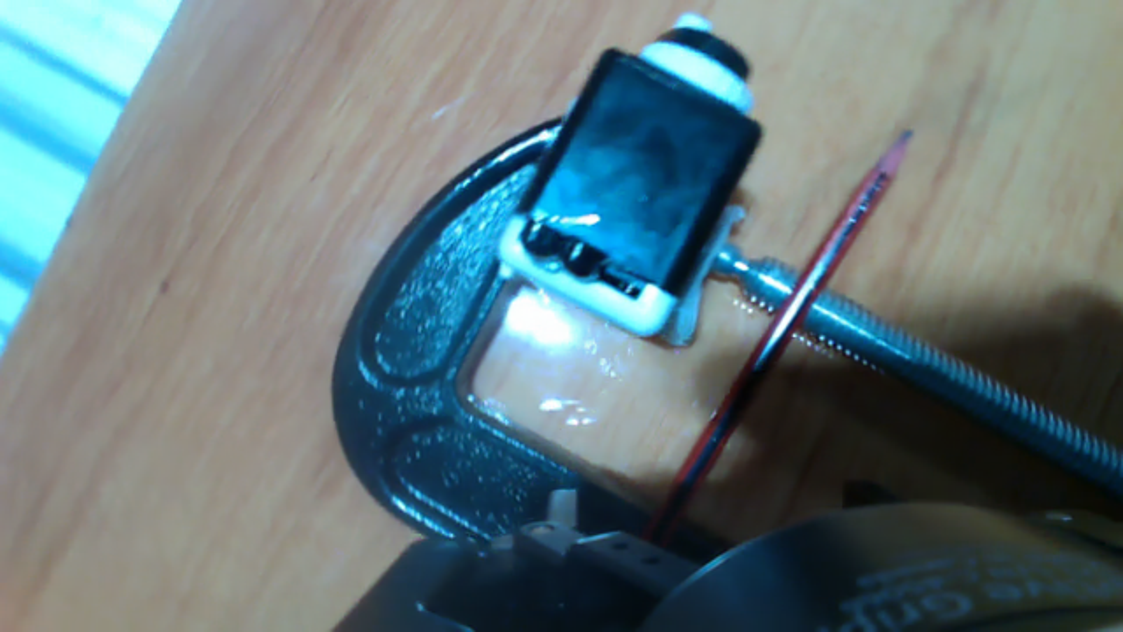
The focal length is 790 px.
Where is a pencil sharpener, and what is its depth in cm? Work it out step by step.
Location: (618, 229)
Edges: (561, 128), (728, 203)
Apparent size = √((728 − 561)² + (203 − 128)²) = 183 px
True size ≈ 4.3 cm
Distance = focal length × true size / apparent size = 790 × 4.3 / 183 = 18.6 cm
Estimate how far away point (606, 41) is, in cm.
27.0
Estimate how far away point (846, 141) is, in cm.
26.5
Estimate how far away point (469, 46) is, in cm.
27.2
